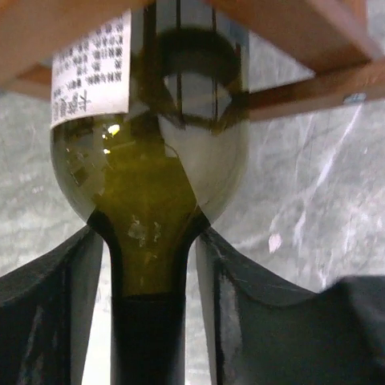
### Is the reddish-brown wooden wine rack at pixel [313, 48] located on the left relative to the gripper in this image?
Nope.

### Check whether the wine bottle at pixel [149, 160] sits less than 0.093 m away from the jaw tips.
Yep.

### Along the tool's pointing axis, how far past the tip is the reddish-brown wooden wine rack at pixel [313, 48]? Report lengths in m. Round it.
0.03 m or so.

